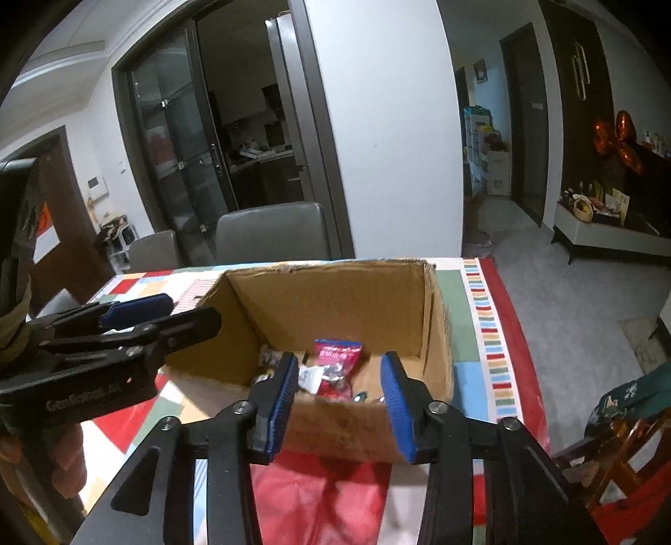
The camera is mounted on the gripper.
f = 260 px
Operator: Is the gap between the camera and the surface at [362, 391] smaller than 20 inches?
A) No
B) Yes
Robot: B)
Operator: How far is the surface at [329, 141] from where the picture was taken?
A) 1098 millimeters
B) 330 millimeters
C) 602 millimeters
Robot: A)
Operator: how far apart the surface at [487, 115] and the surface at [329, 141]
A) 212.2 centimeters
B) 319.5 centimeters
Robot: B)
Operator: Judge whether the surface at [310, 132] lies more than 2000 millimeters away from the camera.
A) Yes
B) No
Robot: B)
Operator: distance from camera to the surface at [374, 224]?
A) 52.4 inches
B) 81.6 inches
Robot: A)
